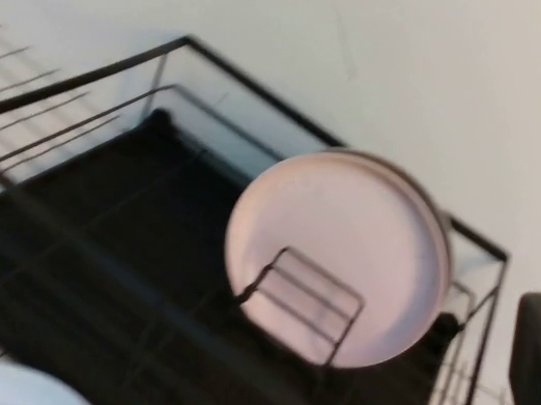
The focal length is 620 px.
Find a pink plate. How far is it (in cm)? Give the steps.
Location: (335, 251)
Opposite edges: (245, 190), (434, 321)
Span in the image = √((434 − 245)² + (321 − 190)²) = 230 px
Actual span ≈ 18.1 cm
Depth = focal length × actual span ÷ span in the image = 620 × 18.1 ÷ 230 = 48.8 cm
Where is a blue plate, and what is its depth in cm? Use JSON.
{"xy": [13, 387], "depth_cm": 41.9}
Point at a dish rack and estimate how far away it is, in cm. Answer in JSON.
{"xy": [87, 220], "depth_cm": 56.4}
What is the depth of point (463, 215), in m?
0.627
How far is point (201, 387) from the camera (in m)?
0.478
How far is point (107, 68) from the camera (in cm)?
58.7
